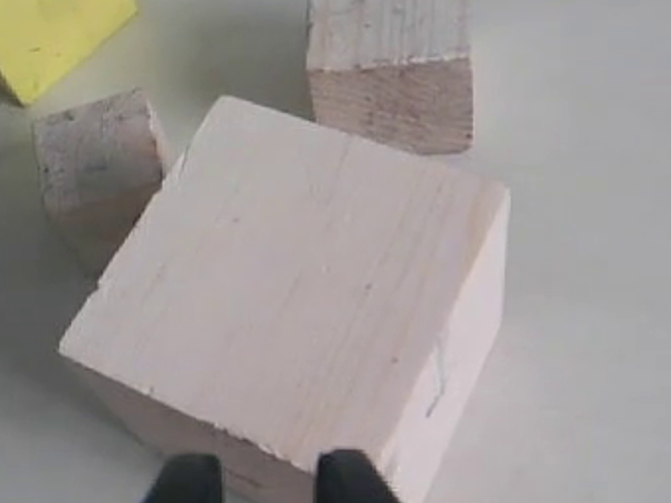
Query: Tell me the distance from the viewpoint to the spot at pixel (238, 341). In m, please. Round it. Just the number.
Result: 0.22
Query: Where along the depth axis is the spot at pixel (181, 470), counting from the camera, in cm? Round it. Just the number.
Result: 11
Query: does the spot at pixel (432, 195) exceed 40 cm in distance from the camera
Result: no
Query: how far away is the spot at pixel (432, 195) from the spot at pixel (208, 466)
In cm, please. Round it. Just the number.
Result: 13
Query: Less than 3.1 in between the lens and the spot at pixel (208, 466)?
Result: no
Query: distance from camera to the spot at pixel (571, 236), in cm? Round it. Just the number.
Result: 31
